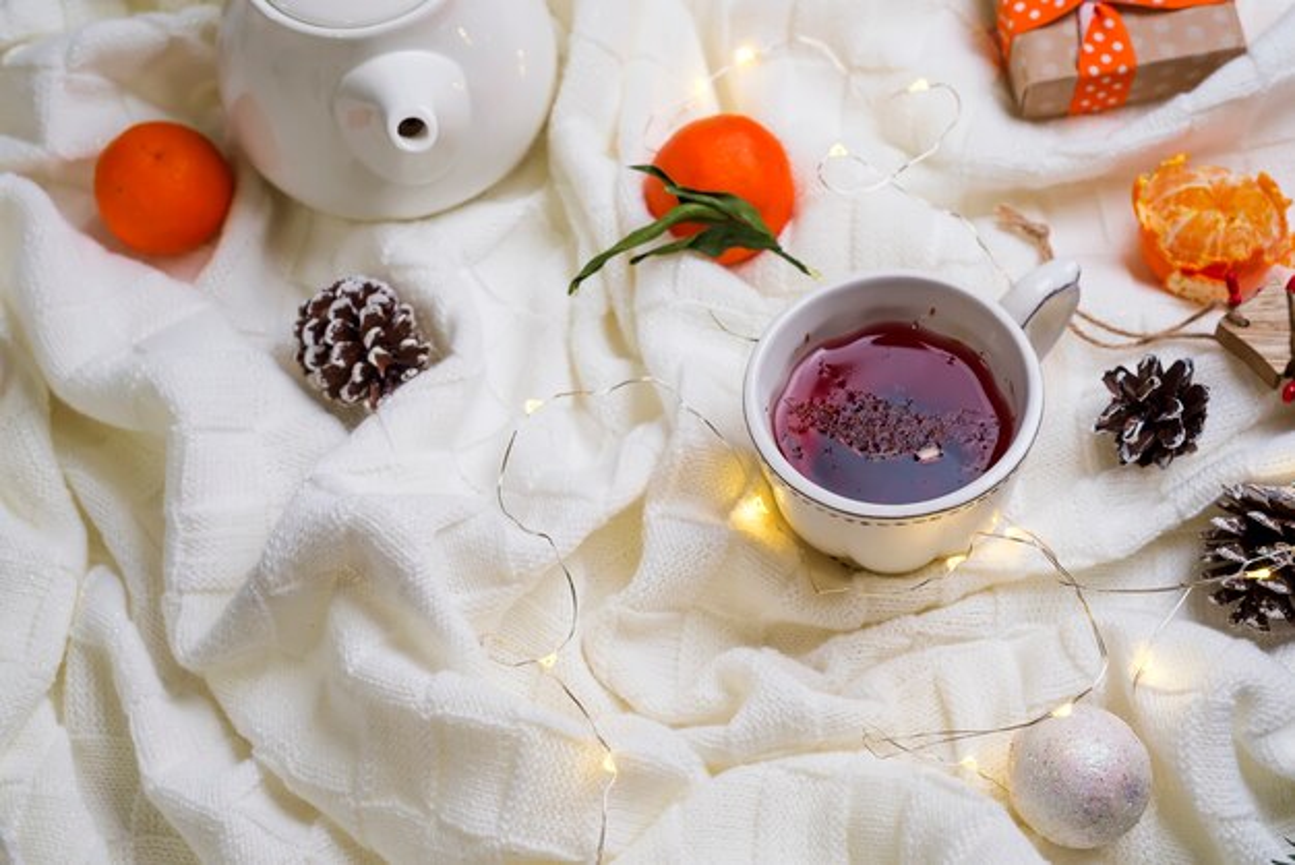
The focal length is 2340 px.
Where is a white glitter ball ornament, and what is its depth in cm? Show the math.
Position in the image: (1080, 779)
Opposite edges: (1008, 768), (1149, 787)
Size in pixels = √((1149 − 1008)² + (787 − 768)²) = 142 px
True size ≈ 4.4 cm
Distance = focal length × true size / size in pixels = 2340 × 4.4 / 142 = 72.5 cm
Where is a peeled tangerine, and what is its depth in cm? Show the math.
Position in the image: (1211, 228)
Opposite edges: (1134, 197), (1287, 259)
Size in pixels = √((1287 − 1134)² + (259 − 197)²) = 165 px
True size ≈ 5.8 cm
Distance = focal length × true size / size in pixels = 2340 × 5.8 / 165 = 82.3 cm
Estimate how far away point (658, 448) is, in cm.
79.5
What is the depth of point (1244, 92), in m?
0.837
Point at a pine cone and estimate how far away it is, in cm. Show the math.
Position in the image: (358, 342)
Opposite edges: (300, 309), (416, 373)
Size in pixels = √((416 − 300)² + (373 − 309)²) = 132 px
True size ≈ 4.6 cm
Distance = focal length × true size / size in pixels = 2340 × 4.6 / 132 = 81.5 cm
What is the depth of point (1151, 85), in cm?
85.5
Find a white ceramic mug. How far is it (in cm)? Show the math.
Position in the image: (954, 319)
Opposite edges: (793, 526), (1053, 261)
Size in pixels = √((1053 − 793)² + (526 − 261)²) = 371 px
True size ≈ 12.0 cm
Distance = focal length × true size / size in pixels = 2340 × 12.0 / 371 = 75.7 cm
